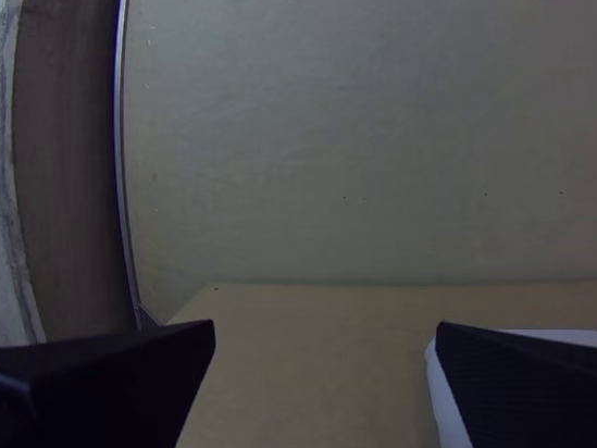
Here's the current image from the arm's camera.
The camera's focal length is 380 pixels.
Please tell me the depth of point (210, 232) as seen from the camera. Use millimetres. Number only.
607

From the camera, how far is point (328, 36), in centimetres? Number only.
51.5

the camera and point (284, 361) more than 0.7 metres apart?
No

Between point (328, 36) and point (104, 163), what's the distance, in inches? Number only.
17.2

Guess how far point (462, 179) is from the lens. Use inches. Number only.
20.7

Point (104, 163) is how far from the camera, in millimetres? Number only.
609

